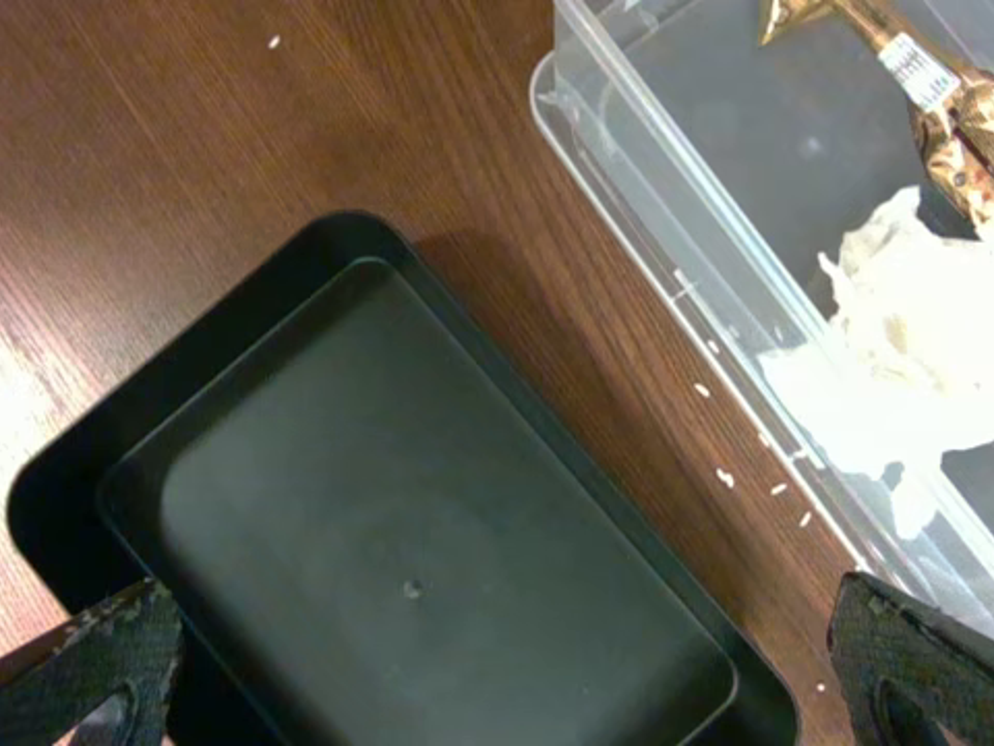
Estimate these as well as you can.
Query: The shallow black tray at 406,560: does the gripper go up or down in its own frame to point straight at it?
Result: down
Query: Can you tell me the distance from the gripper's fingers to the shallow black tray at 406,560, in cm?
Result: 20.7 cm
